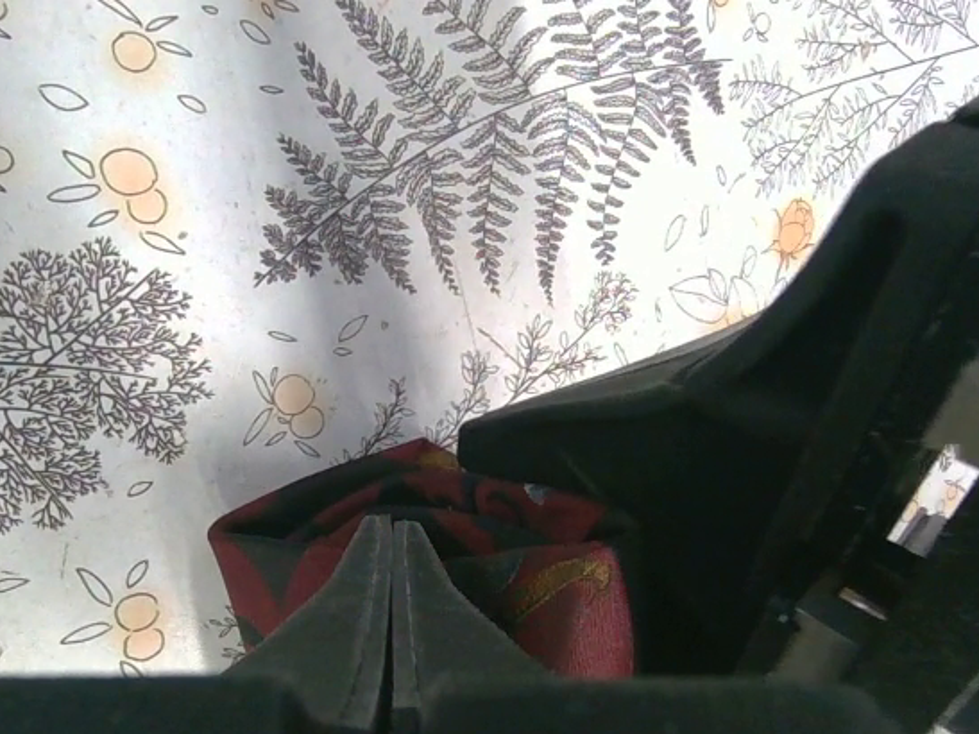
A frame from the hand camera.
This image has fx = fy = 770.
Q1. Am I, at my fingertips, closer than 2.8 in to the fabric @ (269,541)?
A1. yes

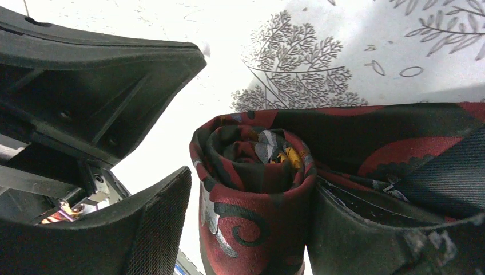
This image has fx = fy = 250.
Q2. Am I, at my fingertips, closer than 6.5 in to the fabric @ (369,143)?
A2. yes

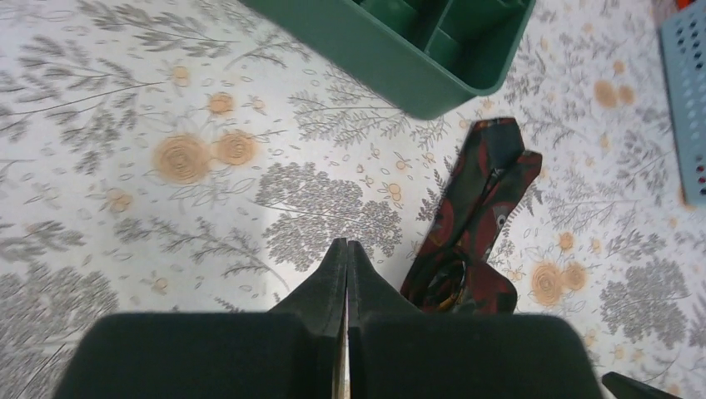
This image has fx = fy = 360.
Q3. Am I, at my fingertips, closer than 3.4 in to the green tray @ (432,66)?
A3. no

